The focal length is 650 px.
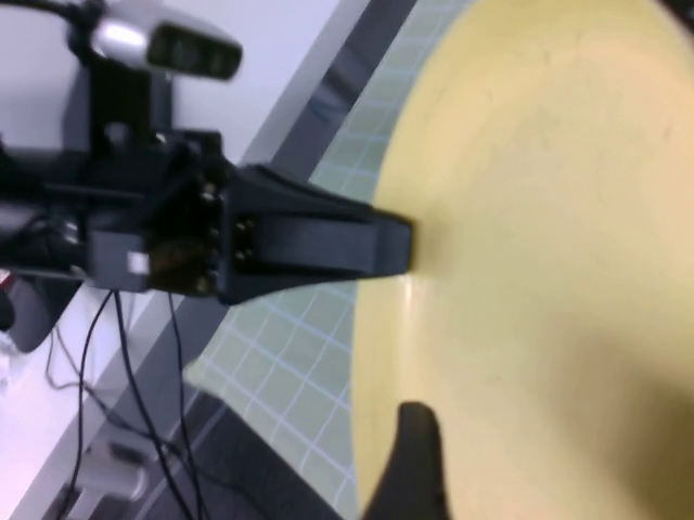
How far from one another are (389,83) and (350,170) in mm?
91

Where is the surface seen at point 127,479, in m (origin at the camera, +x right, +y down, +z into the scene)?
(-0.549, 0.552, 1.715)

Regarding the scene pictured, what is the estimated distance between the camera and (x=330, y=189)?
0.60 m

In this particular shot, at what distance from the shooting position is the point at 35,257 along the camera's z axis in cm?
22.1

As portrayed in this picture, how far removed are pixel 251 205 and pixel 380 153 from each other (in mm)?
350

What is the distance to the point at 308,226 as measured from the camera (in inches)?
9.41

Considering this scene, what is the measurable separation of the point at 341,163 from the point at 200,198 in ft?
1.22

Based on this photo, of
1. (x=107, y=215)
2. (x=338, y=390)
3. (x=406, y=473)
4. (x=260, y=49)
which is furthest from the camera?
(x=260, y=49)

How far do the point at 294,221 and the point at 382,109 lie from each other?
0.38 m

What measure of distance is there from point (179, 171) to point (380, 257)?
0.260 feet

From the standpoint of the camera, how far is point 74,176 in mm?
228

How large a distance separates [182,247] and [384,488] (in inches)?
6.69

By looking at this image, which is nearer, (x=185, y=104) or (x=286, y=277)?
(x=286, y=277)

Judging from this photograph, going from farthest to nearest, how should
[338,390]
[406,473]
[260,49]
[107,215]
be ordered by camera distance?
[260,49] > [338,390] > [107,215] > [406,473]

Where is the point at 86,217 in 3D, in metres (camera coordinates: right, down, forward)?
(-0.087, -0.017, 0.226)

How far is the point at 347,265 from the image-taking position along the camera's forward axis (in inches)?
9.45

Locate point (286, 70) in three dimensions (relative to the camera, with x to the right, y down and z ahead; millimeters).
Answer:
(-57, -221, 734)

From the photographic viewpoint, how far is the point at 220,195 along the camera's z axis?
0.788 feet

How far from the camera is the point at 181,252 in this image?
0.24 meters

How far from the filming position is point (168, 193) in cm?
23.1

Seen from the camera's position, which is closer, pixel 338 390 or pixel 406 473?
pixel 406 473

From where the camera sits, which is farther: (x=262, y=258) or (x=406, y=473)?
(x=262, y=258)

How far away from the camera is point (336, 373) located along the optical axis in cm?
49.0
